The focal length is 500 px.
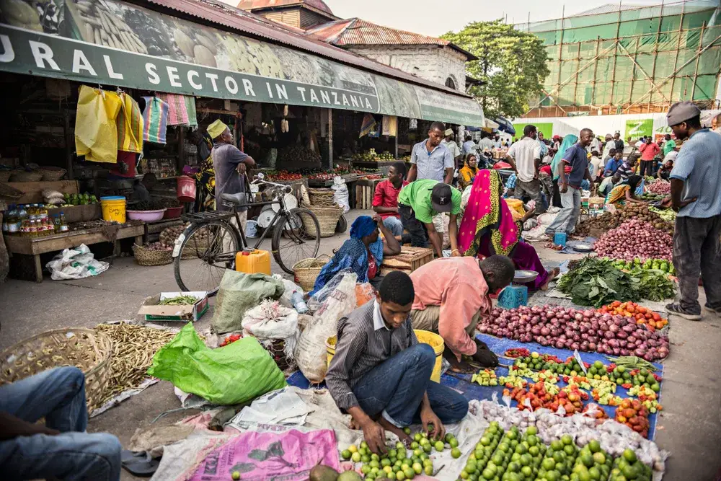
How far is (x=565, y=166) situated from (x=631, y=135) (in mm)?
26104

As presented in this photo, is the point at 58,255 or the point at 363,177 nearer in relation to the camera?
the point at 58,255

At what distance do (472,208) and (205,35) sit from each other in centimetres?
523

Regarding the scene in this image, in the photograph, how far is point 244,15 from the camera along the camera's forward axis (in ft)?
51.2

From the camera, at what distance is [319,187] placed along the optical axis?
36.8 ft

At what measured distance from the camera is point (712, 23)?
115 ft

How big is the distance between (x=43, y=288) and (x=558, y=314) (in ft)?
18.8

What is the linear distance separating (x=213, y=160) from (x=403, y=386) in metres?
4.52

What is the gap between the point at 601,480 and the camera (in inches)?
101

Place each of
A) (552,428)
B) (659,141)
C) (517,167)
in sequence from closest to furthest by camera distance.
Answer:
(552,428) → (517,167) → (659,141)

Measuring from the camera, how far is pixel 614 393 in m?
3.65

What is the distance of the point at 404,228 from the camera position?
6.63 m

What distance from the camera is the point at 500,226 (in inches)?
242

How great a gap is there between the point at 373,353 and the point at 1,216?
5381 millimetres

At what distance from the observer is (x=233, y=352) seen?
3.35 m

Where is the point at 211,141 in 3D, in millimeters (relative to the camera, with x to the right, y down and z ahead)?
(-2937, -1949, 9820)

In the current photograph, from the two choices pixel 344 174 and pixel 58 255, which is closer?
pixel 58 255

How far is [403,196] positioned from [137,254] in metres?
3.83

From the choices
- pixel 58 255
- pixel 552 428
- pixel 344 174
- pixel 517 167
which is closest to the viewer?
pixel 552 428

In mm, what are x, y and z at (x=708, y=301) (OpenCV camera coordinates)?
(3726, 656, 5332)

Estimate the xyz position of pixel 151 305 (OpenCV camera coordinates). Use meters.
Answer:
(-2.10, 0.65, 4.98)

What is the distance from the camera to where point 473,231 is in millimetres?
6262
